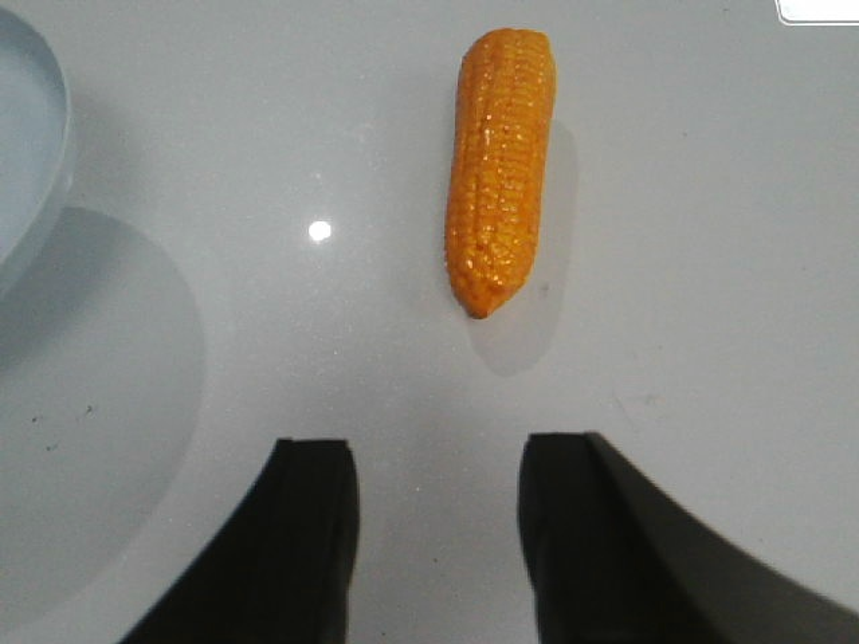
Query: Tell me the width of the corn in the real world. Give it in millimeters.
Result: Around 38 mm
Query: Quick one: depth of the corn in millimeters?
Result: Around 267 mm
